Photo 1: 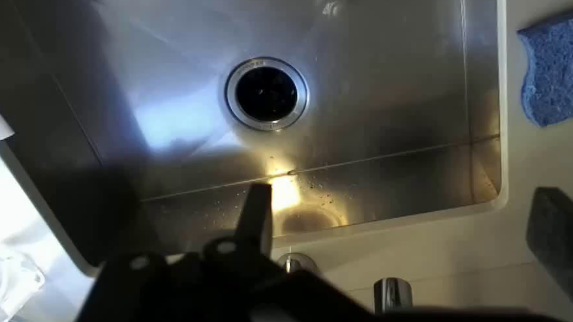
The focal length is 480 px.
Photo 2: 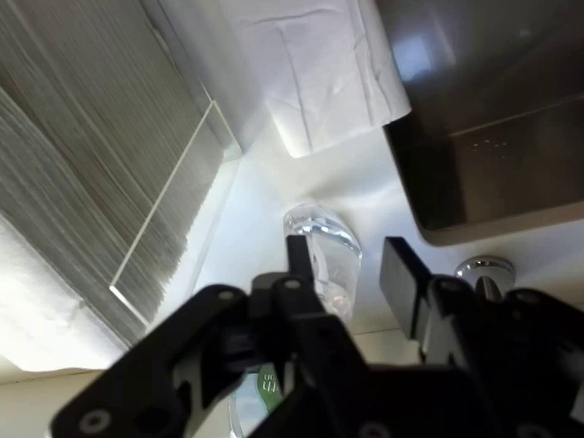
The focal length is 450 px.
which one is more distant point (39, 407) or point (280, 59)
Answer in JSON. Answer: {"estimate": "point (39, 407)"}
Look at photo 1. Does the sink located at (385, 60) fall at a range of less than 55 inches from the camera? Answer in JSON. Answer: {"estimate": true}
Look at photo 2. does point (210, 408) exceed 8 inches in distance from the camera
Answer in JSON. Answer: {"estimate": false}
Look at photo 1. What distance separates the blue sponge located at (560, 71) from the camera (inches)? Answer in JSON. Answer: {"estimate_in": 18.1}
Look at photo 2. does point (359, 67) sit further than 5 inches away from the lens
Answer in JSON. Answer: {"estimate": true}
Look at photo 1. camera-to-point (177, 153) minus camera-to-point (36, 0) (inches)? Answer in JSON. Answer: {"estimate_in": 4.9}
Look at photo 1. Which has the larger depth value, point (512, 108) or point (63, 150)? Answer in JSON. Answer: {"estimate": "point (63, 150)"}
